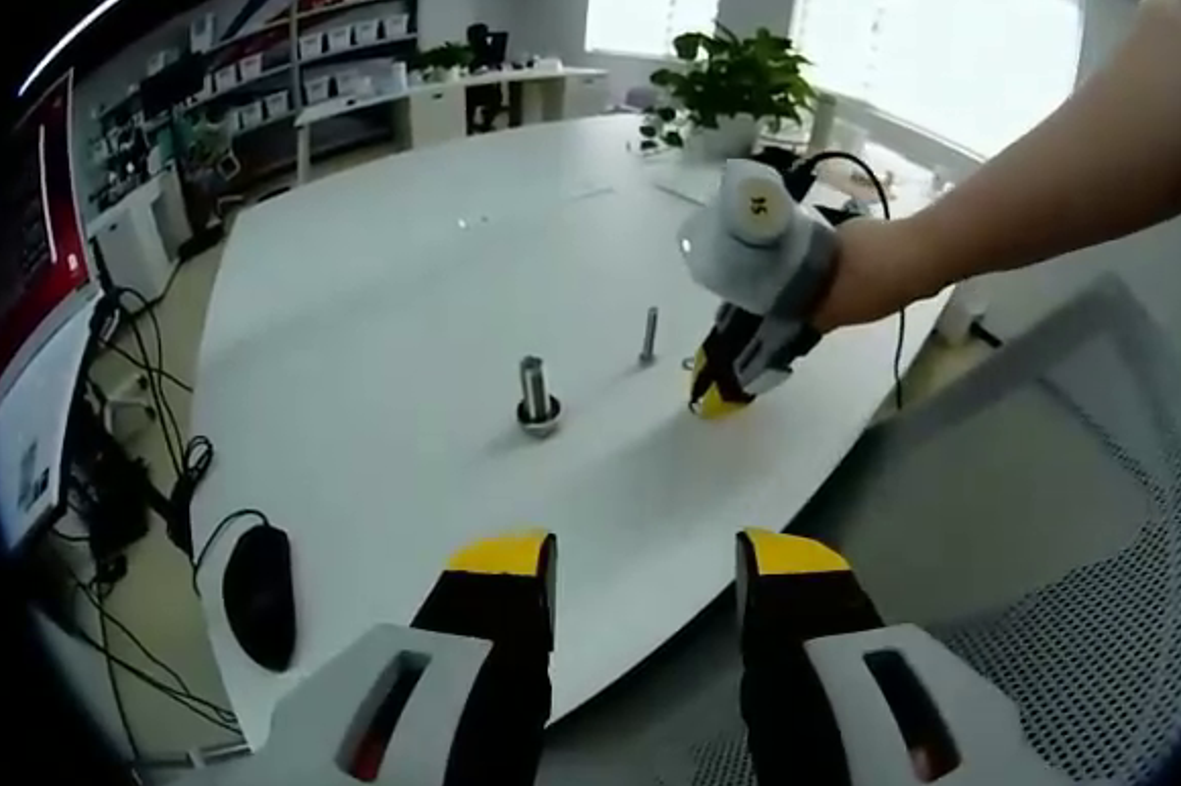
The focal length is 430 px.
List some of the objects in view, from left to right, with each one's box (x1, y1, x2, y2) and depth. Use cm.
white desk: [193, 116, 896, 747]; 38.5 cm
white desk: [295, 67, 607, 185]; 302.9 cm
white storage box: [354, 20, 379, 45]; 319.5 cm
white storage box: [381, 14, 409, 39]; 336.8 cm
green potted plant: [413, 41, 472, 81]; 255.4 cm
black office chair: [466, 22, 507, 134]; 330.8 cm
green potted plant: [639, 24, 817, 159]; 88.0 cm

